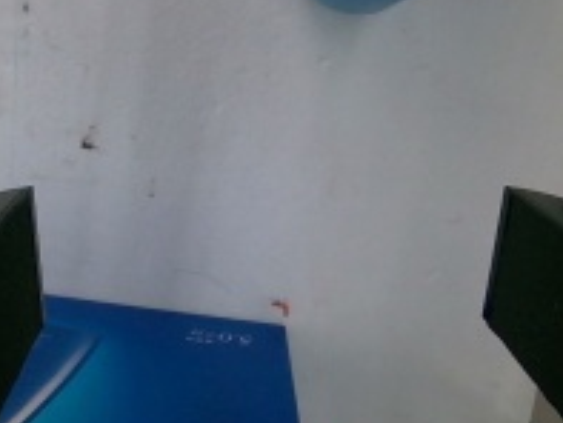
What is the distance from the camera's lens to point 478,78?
1.070 feet

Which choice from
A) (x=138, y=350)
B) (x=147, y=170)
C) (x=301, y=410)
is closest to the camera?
(x=138, y=350)

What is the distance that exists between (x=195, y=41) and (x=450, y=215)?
0.161 m

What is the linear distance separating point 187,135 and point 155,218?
0.157 ft

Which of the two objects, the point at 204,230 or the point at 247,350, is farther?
the point at 204,230

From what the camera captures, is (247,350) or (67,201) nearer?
(247,350)

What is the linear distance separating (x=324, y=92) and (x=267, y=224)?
0.245 ft

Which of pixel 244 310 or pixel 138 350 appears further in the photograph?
pixel 244 310

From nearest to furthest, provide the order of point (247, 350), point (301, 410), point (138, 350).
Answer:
point (138, 350) < point (247, 350) < point (301, 410)

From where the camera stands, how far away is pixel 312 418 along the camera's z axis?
0.356 metres

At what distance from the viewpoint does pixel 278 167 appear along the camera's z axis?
0.328 meters

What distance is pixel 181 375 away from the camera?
0.263 m

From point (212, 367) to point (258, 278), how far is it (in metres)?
0.073

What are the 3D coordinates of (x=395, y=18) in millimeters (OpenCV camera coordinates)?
(56, -96, 318)

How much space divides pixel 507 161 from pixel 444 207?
3.9cm

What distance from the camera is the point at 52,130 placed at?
0.317 meters

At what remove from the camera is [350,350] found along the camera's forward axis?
0.349 meters

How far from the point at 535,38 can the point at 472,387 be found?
0.188 m

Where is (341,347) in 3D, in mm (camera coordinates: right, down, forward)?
(32, 75, 349)

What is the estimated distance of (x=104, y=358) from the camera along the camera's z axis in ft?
0.876

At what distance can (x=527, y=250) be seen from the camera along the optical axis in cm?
10.1

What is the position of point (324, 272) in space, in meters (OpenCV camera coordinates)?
(0.022, 0.033, 0.340)

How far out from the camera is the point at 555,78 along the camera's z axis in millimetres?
329
